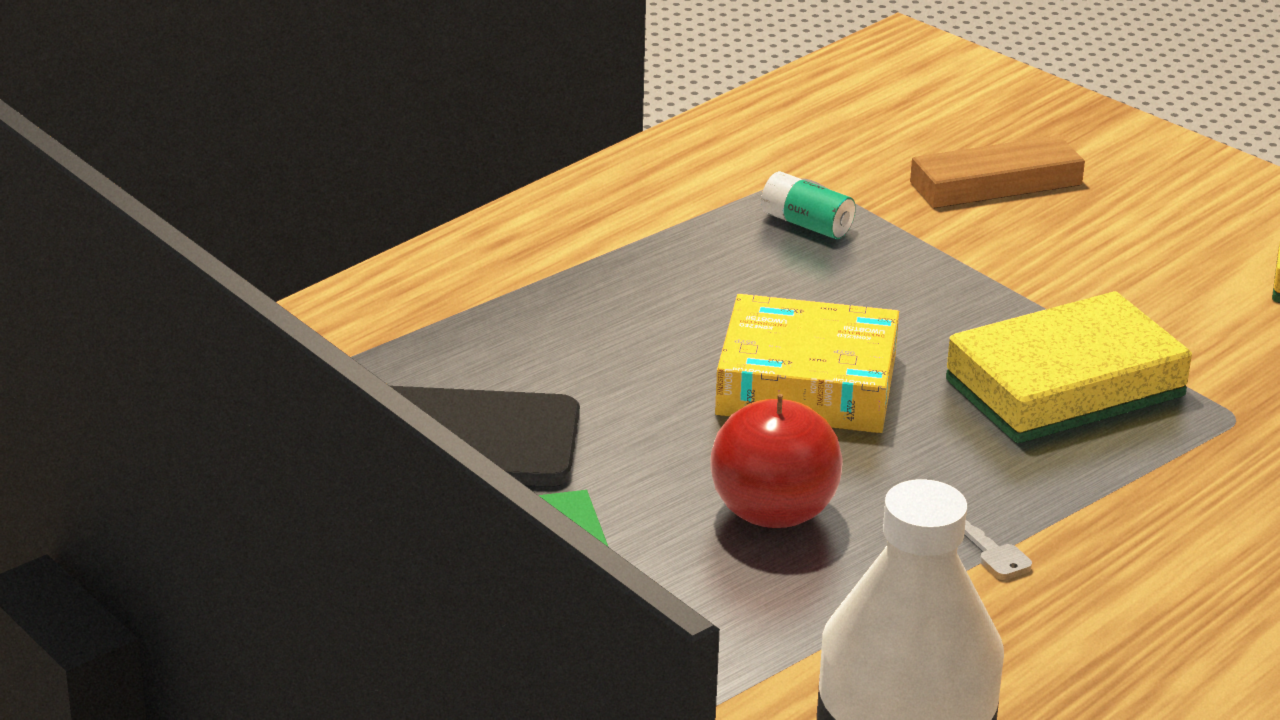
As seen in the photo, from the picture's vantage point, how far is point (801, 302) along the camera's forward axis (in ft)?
4.91

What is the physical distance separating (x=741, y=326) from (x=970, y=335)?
0.401 feet

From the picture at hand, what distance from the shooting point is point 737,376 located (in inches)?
56.67

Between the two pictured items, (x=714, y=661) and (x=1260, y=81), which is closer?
(x=714, y=661)

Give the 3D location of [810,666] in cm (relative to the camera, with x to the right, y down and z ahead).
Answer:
(7.9, 14.2, 128.0)

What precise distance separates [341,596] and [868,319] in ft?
2.59

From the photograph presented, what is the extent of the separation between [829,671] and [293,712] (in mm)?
317

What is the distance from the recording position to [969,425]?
4.764 feet

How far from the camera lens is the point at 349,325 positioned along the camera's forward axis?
4.999 ft

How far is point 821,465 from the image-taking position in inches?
52.79

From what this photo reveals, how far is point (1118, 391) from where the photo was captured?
1453 mm

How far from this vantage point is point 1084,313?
1.50 meters

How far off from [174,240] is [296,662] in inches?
4.76

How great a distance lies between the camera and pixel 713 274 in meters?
1.58

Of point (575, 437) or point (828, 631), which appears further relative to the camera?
point (575, 437)

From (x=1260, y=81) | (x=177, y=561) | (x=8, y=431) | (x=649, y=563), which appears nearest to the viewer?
(x=177, y=561)

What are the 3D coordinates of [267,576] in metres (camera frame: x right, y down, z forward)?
(-0.102, 0.059, 0.756)
